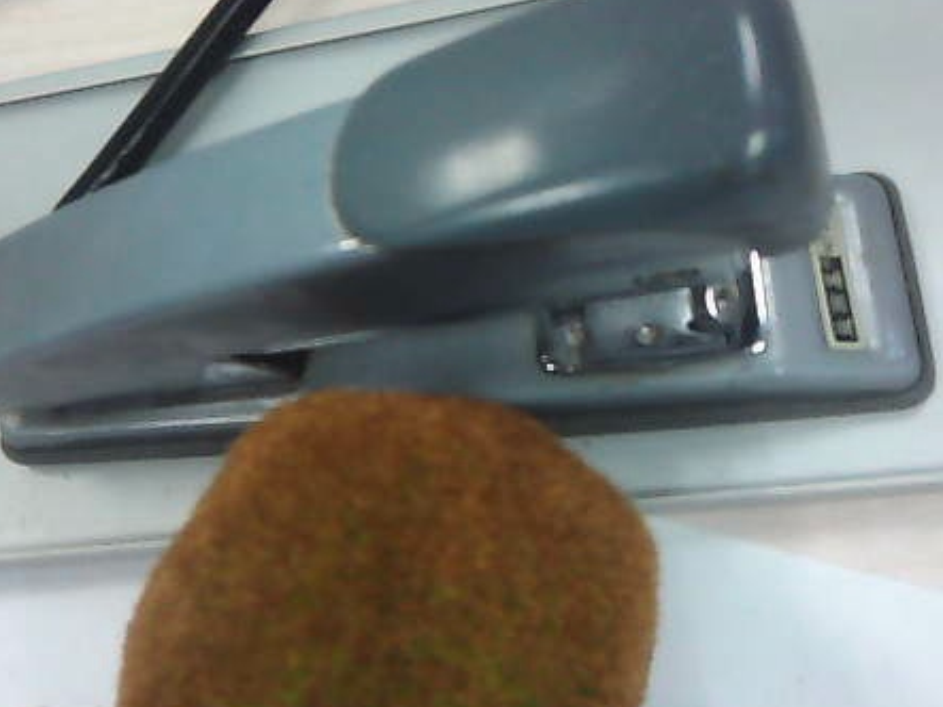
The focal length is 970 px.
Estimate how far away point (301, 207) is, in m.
0.104
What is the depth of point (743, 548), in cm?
12.9
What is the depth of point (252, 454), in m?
0.095
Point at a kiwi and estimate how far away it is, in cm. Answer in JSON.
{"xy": [388, 635], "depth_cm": 8.4}
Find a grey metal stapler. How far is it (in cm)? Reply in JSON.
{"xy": [577, 216], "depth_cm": 9.0}
